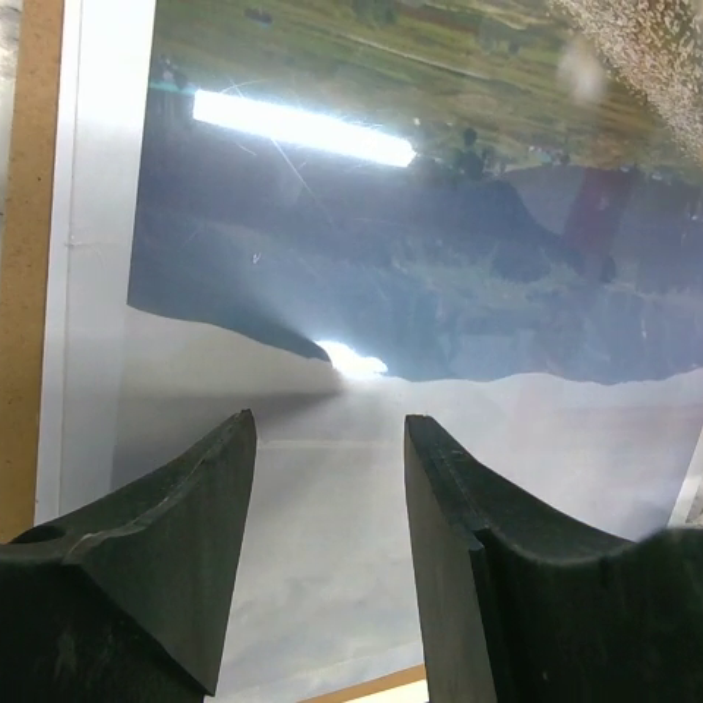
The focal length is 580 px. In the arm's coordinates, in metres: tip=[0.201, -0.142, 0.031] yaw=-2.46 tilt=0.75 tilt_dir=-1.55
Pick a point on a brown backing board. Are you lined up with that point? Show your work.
Brown backing board: pixel (12, 421)
Spot straight below the gripper: (303, 407)
Gap right in the image ≈ -0.072 m
Gap up in the image ≈ 0.012 m, ignoring height (the point only appears below the landing spot because of the viewpoint)
Image right, in the arm's axes = (cos(yaw), sin(yaw)) = (cos(-2.46), sin(-2.46)) = (-0.777, -0.630)
Image up, in the arm's axes = (-sin(yaw), cos(yaw)) = (0.630, -0.777)
Move = gap right × image right + gap up × image up = -0.072 × (-0.777, -0.630) + 0.012 × (0.630, -0.777) = (0.064, 0.036) m
Goal = tip + move = (0.201, -0.142) + (0.064, 0.036) = (0.265, -0.106) m
Length of the move = √(0.064² + 0.036²) = 0.073 m
Lined up (within 0.02 m)? 0.073 ≥ 0.02, so no
